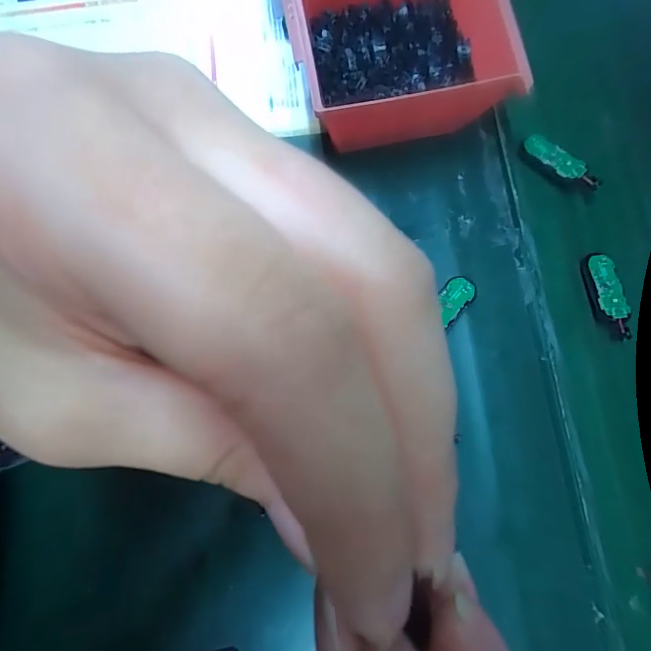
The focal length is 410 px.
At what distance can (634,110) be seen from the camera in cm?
79.1

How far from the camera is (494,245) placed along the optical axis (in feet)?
0.88

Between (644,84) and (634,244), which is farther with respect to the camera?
(644,84)

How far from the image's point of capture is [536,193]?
0.29 m

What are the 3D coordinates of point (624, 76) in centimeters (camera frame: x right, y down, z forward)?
(55.0, -46.0, 75.6)

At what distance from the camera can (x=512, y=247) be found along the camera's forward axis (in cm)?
27.0

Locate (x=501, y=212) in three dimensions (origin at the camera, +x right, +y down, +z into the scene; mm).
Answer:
(117, -76, 274)

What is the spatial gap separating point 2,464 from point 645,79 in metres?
1.06

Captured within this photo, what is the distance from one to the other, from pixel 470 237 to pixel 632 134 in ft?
2.66

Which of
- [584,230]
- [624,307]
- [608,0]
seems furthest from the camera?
[608,0]

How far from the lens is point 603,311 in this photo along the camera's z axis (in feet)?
0.85

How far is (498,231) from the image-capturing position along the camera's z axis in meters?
0.27

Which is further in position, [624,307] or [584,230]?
[584,230]

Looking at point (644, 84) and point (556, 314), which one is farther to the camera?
point (644, 84)

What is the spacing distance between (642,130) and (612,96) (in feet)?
0.30

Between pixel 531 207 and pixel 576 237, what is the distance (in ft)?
0.12

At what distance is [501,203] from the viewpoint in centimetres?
27.5

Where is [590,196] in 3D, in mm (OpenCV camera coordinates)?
(183, -90, 284)

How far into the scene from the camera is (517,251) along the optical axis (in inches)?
10.60

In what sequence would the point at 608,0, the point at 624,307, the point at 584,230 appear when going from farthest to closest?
1. the point at 608,0
2. the point at 584,230
3. the point at 624,307

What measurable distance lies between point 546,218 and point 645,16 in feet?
2.37

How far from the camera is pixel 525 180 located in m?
0.29

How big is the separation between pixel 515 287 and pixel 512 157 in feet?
0.33
